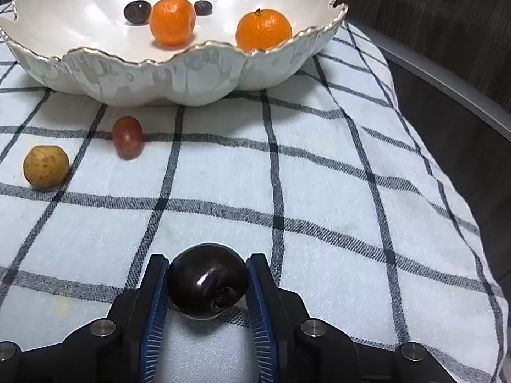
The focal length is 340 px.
<question>What would you say the width of the dark plum at (206, 278) is? (Unit: millimeters) Roughly is fine.</question>
<answer>About 28 mm.</answer>
<question>How far does the camera sit from the blueberry at (136, 10)? (Unit: millimeters) Roughly is fine.</question>
<answer>About 308 mm.</answer>
<question>Which one is more distant from the lens: the dark plum at (206, 278) or the white scalloped bowl?</question>
<answer>The white scalloped bowl.</answer>
<question>What's the straight distance from the dark plum at (206, 278) over to the blueberry at (136, 10)? (Unit: millimeters) Roughly is fine.</question>
<answer>About 292 mm.</answer>
